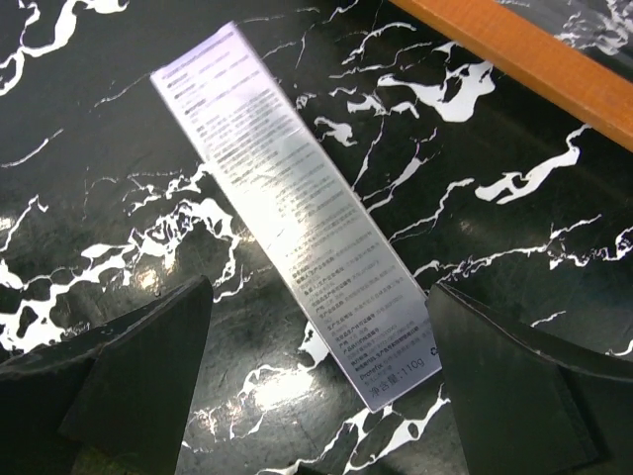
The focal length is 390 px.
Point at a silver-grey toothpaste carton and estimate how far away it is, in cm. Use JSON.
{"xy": [297, 214], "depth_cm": 15.6}
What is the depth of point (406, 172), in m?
0.192
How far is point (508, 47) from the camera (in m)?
0.167
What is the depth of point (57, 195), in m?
0.211
